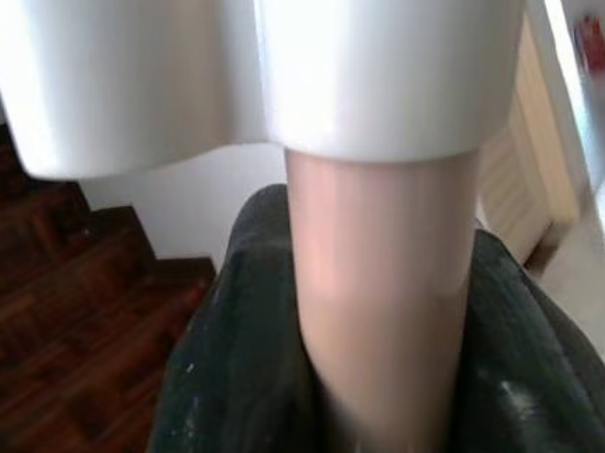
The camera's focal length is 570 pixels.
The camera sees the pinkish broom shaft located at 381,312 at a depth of 5 centimetres.
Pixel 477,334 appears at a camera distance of 6 centimetres.
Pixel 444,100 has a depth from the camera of 6 centimetres.
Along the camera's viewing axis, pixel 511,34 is 7 centimetres out.
